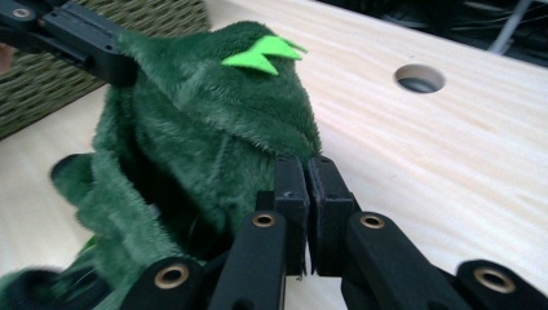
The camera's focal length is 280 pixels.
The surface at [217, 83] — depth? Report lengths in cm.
Around 9.3 centimeters
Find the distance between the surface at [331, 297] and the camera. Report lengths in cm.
Around 17.8 centimeters
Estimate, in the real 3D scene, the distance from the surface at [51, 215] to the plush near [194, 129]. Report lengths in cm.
Around 20.9 centimeters
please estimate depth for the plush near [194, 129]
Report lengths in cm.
Around 11.5 centimeters
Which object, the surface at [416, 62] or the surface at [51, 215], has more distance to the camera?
The surface at [416, 62]
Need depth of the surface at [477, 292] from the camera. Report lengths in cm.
Around 5.0 centimeters
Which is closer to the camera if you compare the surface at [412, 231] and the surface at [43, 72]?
The surface at [412, 231]
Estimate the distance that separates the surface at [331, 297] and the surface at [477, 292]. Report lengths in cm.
Around 14.5 centimeters
